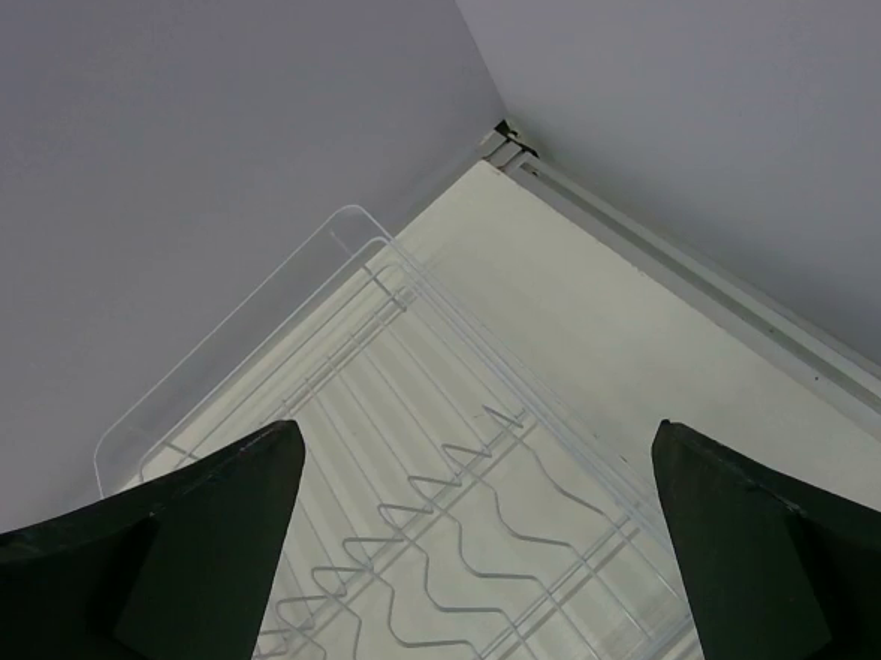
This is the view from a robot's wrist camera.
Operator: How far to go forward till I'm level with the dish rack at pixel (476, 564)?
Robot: 3.2 in.
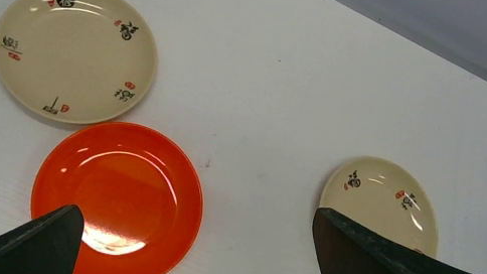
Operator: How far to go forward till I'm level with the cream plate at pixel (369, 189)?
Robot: 7.3 in.
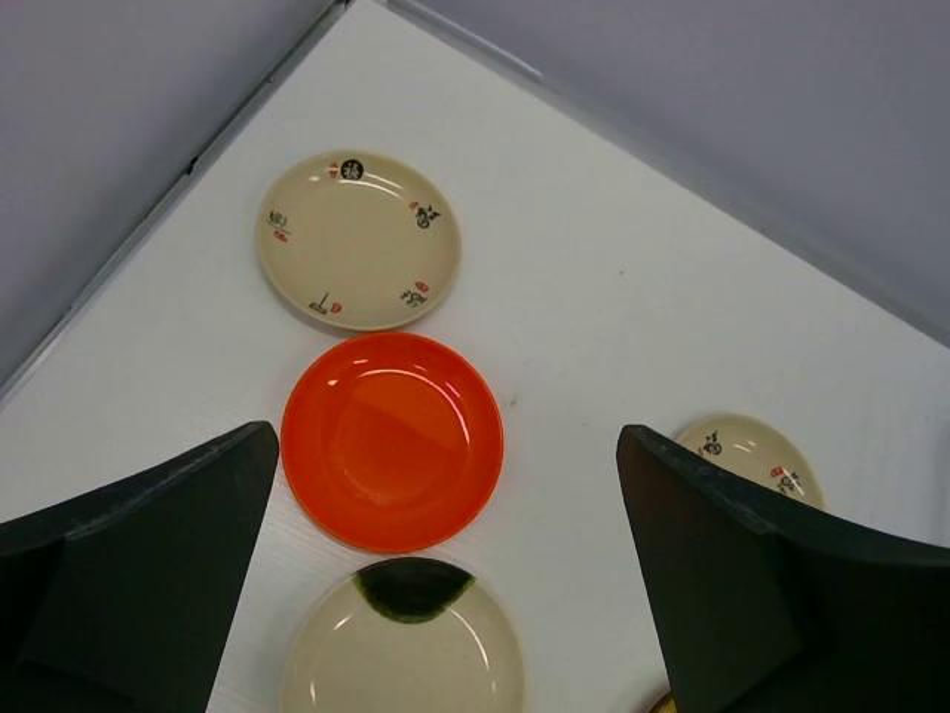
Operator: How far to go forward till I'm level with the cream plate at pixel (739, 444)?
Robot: 6.7 in.
